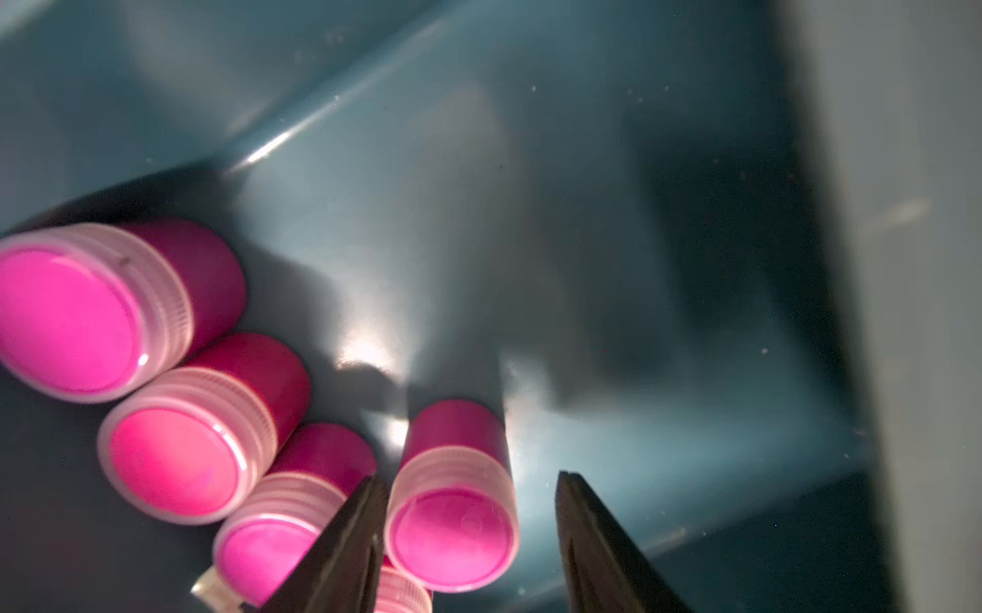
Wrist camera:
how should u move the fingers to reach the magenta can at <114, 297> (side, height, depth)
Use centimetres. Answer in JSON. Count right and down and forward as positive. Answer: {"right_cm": -9.3, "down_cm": -5.0, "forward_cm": 1.5}
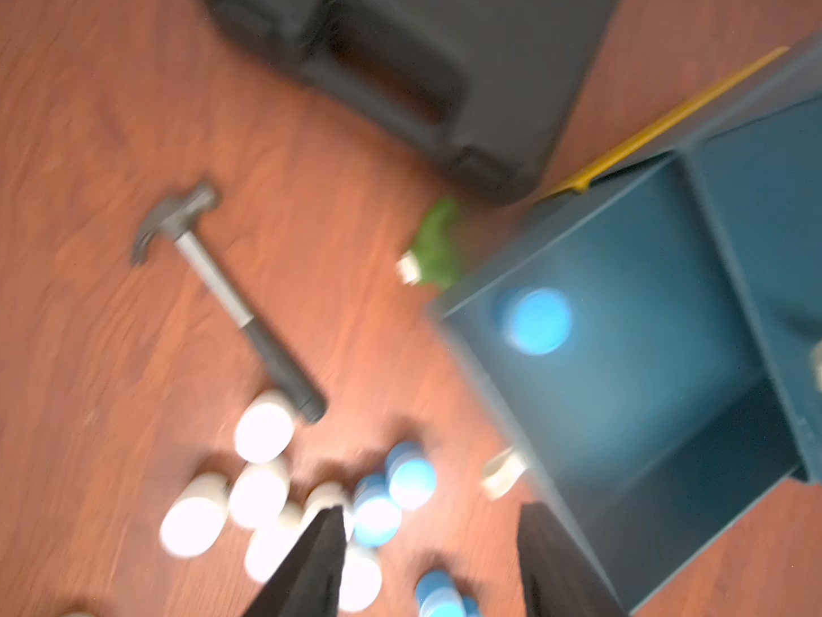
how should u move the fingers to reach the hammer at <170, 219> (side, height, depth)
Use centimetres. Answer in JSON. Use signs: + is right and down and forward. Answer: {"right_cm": -16.9, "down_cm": -2.3, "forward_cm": 17.7}
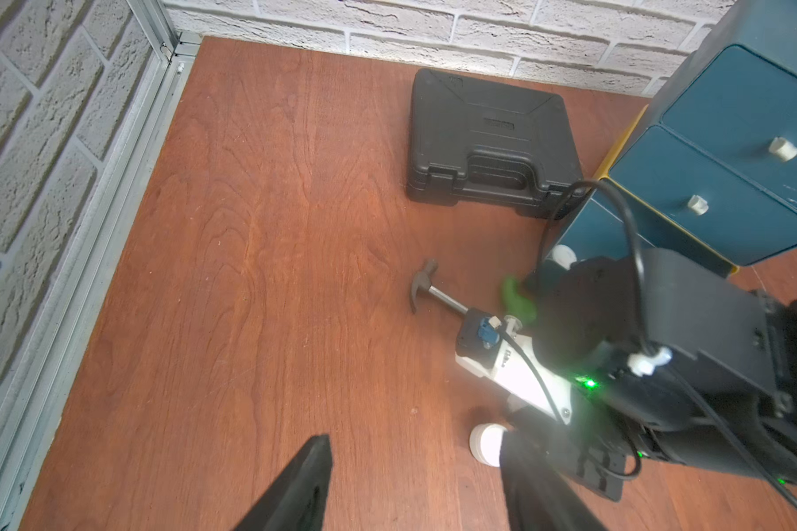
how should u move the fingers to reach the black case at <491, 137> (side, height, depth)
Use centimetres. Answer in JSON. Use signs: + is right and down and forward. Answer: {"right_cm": 9.5, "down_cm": -6.0, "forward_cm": 35.9}
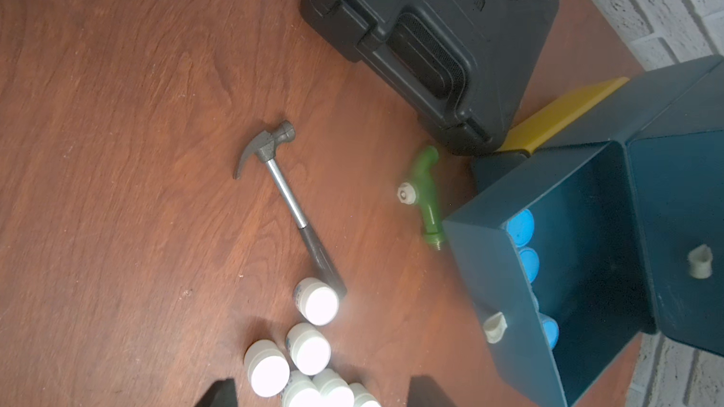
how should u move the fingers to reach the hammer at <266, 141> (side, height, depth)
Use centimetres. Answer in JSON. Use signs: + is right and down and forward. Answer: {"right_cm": -5.1, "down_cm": -0.8, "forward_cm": 21.1}
